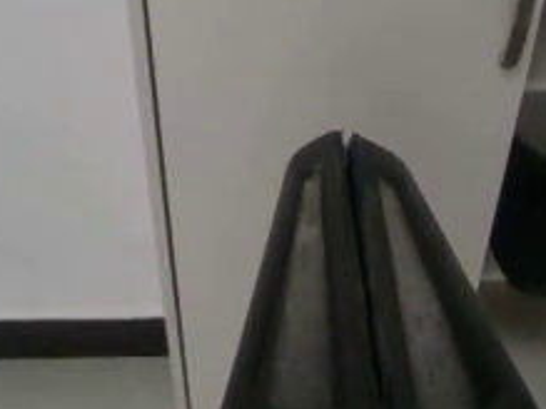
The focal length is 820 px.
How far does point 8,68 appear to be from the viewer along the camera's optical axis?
2.640 ft

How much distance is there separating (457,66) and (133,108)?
419 millimetres

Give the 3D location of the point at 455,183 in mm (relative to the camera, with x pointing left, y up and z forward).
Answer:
(-127, 15, 570)

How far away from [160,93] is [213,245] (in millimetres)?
134

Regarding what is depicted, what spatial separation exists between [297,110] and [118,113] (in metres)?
0.37

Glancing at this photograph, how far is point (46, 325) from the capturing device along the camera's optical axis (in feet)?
3.39

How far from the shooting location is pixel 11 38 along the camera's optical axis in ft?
2.58

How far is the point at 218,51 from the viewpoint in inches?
19.12

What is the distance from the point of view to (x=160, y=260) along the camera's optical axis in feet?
1.93

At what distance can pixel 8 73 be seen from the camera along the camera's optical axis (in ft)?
2.65

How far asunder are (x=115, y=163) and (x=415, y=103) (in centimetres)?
44.6

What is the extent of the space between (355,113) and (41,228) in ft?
1.75

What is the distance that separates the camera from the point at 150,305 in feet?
3.35

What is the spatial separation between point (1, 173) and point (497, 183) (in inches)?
21.72

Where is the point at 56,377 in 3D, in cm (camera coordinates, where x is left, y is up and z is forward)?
(27.7, -22.2, 105.2)

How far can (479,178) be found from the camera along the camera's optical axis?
0.57 metres

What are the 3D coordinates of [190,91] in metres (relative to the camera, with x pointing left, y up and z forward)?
(0.050, 0.069, 0.502)

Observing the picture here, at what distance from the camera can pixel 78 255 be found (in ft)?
3.18
